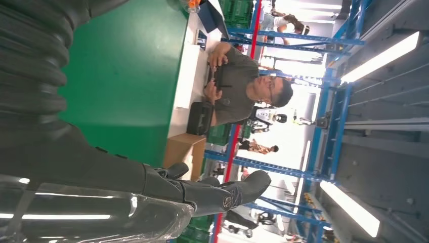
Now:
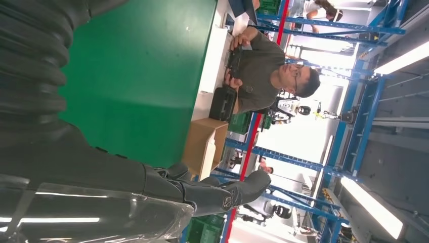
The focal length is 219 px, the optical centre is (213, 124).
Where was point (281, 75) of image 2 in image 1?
[256, 87]
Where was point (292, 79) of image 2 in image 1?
[267, 90]
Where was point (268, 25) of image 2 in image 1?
[241, 38]
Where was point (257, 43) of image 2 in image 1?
[231, 57]
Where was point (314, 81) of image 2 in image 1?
[287, 91]
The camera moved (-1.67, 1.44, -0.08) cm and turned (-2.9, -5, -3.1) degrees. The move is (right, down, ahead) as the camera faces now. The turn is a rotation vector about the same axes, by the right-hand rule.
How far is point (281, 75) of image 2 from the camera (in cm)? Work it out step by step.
Same point in image 1: (256, 87)
Lens distortion: small
Corrected for the turn = (256, 87) rotated by (2.9, 5, 3.1) degrees = (279, 78)
Parallax in y = 78 - 75 = 3 px, too small to triangulate
Depth by eye ~ 121.7 cm
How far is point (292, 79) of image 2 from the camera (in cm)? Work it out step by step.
Same point in image 1: (267, 90)
Lens distortion: small
Corrected for the turn = (267, 90) rotated by (2.9, 5, 3.1) degrees = (291, 81)
Parallax in y = 81 - 79 = 2 px, too small to triangulate
Depth by eye ~ 118.9 cm
